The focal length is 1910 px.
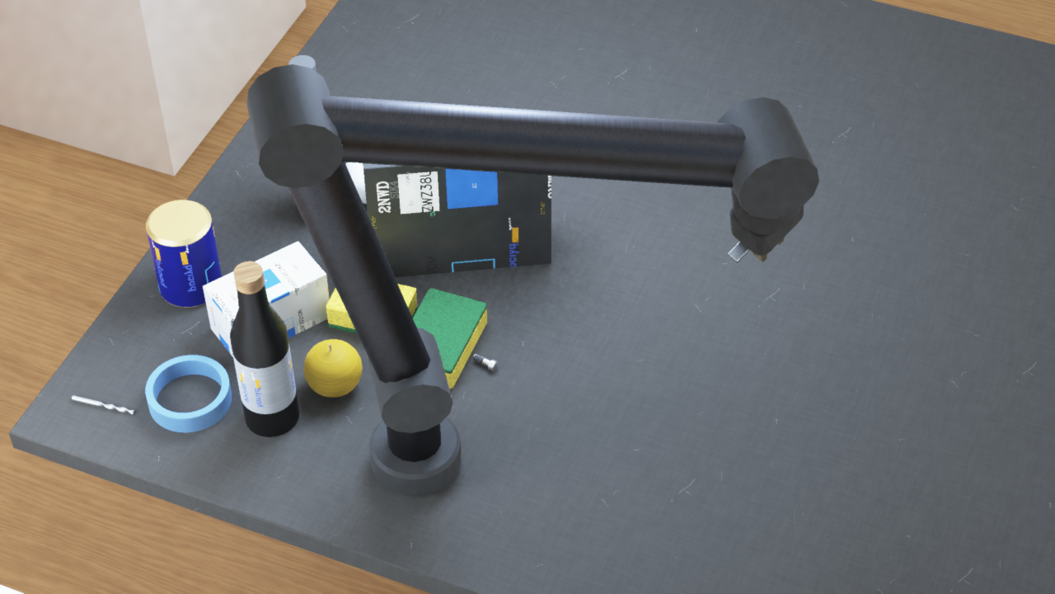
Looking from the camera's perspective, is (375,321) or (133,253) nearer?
(375,321)

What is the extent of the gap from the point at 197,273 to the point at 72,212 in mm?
1255

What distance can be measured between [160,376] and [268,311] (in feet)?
0.712

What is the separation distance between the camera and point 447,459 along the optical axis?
2.027 m

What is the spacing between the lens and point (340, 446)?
2.084 meters

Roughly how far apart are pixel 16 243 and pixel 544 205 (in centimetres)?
143.4

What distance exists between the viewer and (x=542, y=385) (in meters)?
2.141

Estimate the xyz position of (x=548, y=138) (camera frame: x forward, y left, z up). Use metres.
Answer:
(1.675, -0.018, 0.139)

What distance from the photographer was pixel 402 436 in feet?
6.549

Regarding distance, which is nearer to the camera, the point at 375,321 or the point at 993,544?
the point at 375,321

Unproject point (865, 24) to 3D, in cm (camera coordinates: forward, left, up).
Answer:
(256.7, -45.3, 36.6)

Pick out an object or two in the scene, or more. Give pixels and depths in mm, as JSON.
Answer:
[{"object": "can", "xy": [183, 252], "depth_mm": 2154}, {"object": "box", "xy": [458, 219], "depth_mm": 2197}]

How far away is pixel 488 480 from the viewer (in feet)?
6.729

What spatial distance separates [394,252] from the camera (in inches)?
87.56

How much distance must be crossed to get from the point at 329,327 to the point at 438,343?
5.64 inches

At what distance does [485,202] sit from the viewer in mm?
2182

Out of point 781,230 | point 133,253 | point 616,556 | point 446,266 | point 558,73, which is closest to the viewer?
point 781,230

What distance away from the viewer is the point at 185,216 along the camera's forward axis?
2172 millimetres
